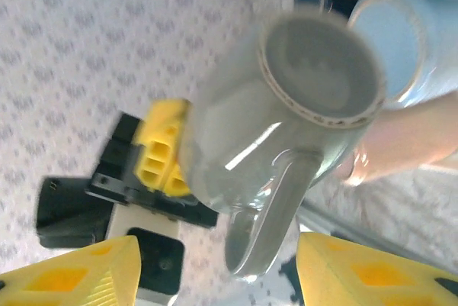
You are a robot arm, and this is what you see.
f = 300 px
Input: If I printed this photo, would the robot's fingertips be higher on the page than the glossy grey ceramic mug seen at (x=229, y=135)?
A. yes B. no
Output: B
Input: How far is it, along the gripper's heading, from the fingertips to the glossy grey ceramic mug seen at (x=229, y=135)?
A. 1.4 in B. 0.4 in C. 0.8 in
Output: A
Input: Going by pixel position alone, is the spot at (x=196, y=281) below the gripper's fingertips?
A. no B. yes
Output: B
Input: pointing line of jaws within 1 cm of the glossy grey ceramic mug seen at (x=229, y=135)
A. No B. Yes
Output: A
